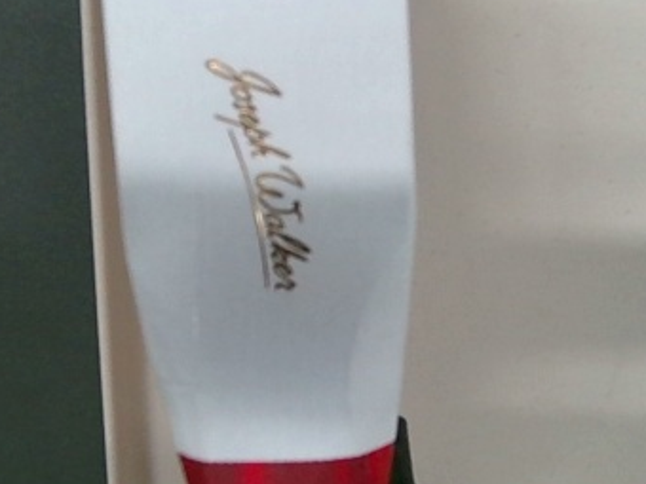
[request] Need to know how much deeper pixel column 485, row 196 is than pixel column 261, row 137.
[reply] 11 cm
[request] Need to know how much deeper pixel column 80, row 249 is than pixel column 358, row 441.
[reply] 11 cm
[request] Now find how far pixel column 430, row 173 is from pixel column 323, row 158.
[reply] 12 cm
[request] Depth reading at pixel column 0, row 350?
[reply] 23 cm
[request] At what distance from the camera does pixel column 430, row 173 appear?
[reply] 21 cm
[request] How far does pixel column 323, row 158 lie from the point of view of this shot?
[reply] 10 cm
[request] How much is the distance from pixel column 261, row 137 to pixel column 358, row 441?
[reply] 4 cm
[request] How much is the distance from pixel column 0, row 350 to pixel column 80, row 249?
[reply] 4 cm
